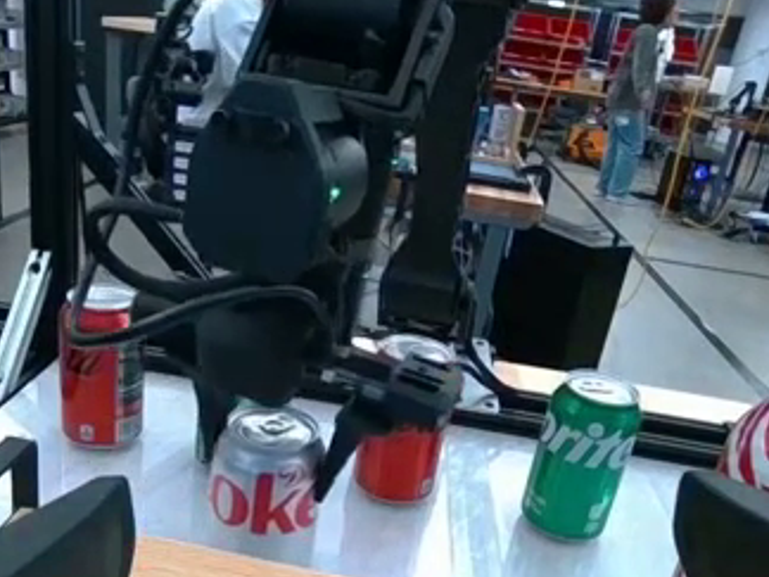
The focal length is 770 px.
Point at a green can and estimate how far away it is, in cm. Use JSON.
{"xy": [592, 419], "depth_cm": 54.2}
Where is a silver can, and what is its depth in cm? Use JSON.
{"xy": [271, 445], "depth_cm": 44.0}
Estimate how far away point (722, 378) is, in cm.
314.7
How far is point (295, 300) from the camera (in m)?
0.355
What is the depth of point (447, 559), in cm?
55.5
